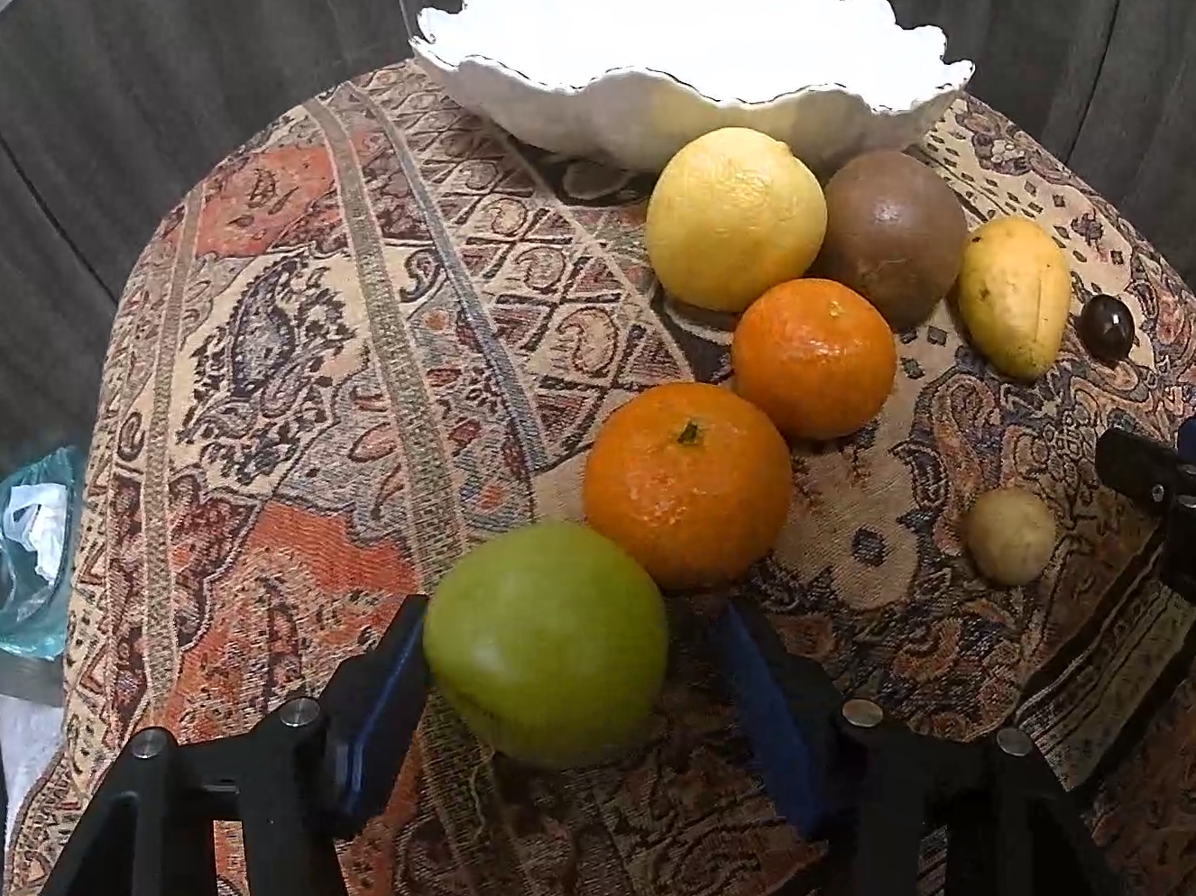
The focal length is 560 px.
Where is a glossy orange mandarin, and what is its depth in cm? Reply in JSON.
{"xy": [688, 482], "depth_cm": 10.9}
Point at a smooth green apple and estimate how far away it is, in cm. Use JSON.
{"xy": [546, 644], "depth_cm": 8.7}
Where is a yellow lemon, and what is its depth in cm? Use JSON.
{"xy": [735, 218], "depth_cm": 13.7}
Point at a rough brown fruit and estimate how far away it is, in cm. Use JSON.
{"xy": [893, 239], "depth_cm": 14.1}
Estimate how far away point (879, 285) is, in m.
0.149
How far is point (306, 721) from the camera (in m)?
0.069
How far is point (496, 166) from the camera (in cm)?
23.6
